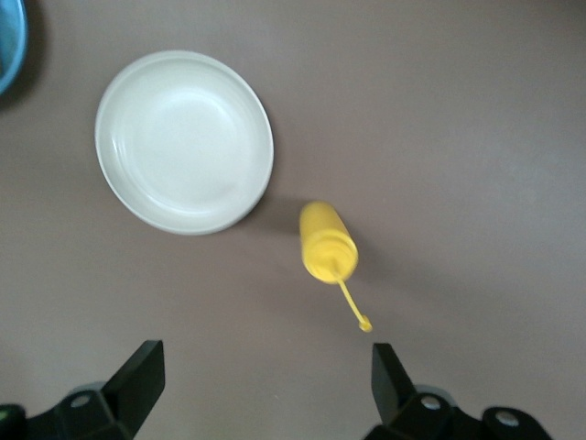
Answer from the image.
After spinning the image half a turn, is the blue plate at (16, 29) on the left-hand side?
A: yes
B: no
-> B
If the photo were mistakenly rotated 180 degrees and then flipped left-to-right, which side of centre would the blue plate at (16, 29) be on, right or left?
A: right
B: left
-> B
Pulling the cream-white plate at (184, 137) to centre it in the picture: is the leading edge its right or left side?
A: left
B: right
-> B
